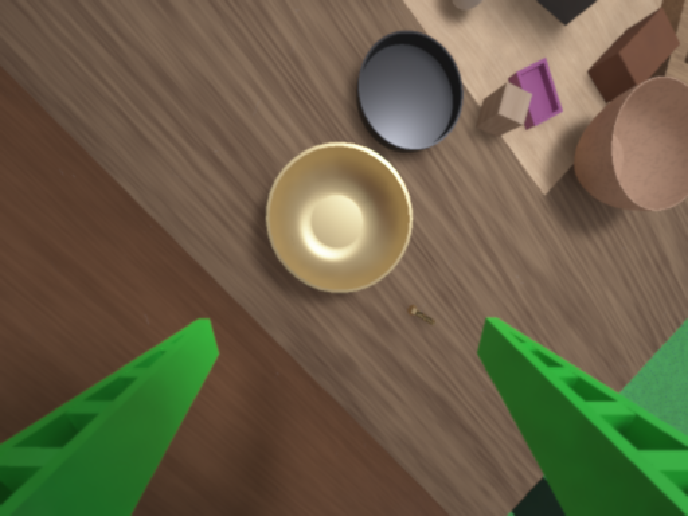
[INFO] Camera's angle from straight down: 12 deg
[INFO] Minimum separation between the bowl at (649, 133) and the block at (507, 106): 9.2 centimeters
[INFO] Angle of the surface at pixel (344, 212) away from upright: 90 deg
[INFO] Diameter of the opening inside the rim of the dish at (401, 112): 12.6 centimeters
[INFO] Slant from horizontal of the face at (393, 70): 0 deg
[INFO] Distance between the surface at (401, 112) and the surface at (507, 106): 12.5 centimeters
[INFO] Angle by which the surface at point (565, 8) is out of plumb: 0 deg
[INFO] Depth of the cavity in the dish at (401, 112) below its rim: 1.6 centimeters
